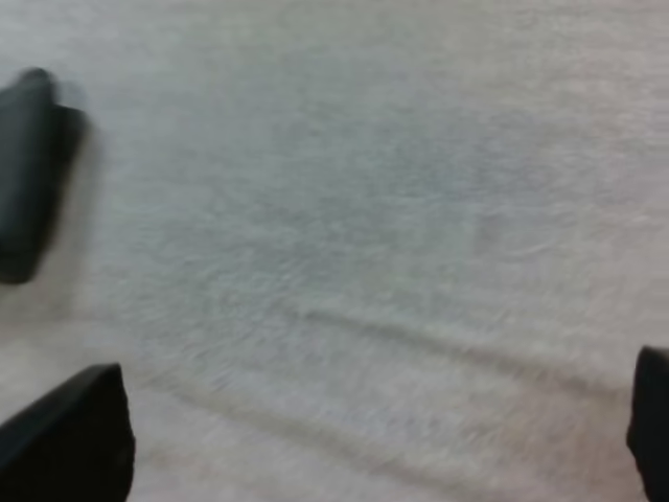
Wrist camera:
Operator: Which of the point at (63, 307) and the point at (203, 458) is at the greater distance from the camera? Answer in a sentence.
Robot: Measured from the camera, the farther of the point at (63, 307) and the point at (203, 458) is the point at (63, 307).
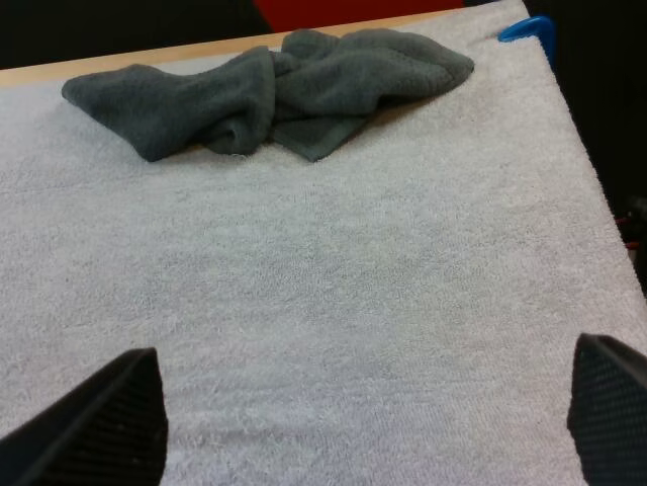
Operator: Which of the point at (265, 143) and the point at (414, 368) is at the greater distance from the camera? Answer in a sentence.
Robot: Measured from the camera, the farther of the point at (265, 143) and the point at (414, 368) is the point at (265, 143).
